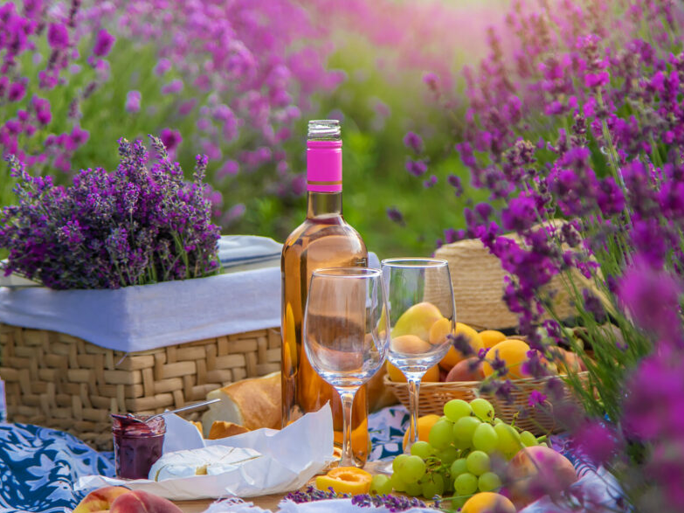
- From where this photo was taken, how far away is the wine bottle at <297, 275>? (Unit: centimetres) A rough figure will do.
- Roughly 125 centimetres from the viewpoint.
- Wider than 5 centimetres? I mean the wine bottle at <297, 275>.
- yes
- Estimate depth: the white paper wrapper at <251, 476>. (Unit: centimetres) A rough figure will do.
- The camera is 113 centimetres from the white paper wrapper at <251, 476>.
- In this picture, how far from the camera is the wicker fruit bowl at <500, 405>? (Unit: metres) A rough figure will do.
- It's 1.23 metres away.
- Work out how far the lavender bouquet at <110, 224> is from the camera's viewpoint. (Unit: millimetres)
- It's roughly 1295 millimetres from the lens.
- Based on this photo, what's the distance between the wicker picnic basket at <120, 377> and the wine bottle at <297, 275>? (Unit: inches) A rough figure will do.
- Roughly 8 inches in a straight line.
